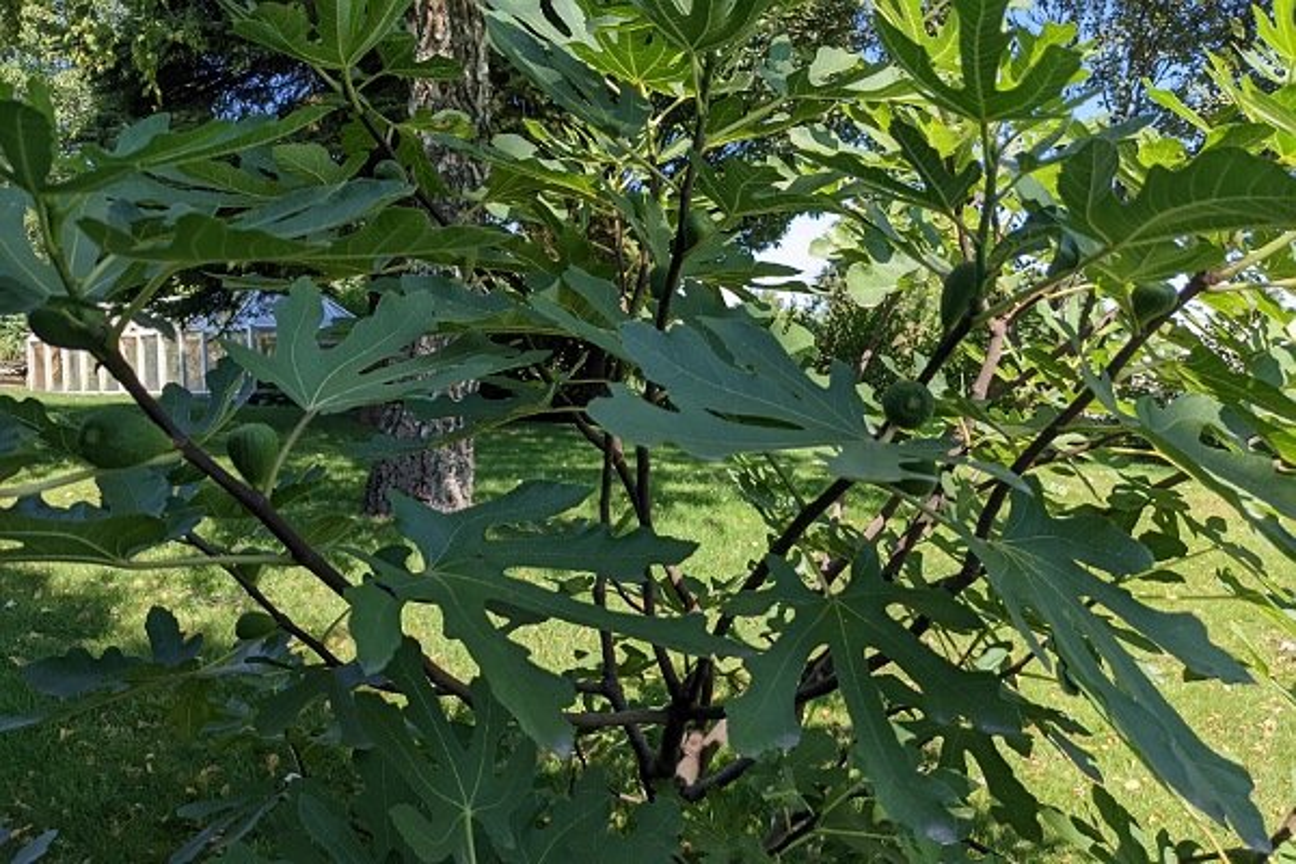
- true length of the unripe fig at pixel column 119, row 439: 4.2 centimetres.
- distance camera to the unripe fig at pixel column 119, row 439: 78.5 centimetres.
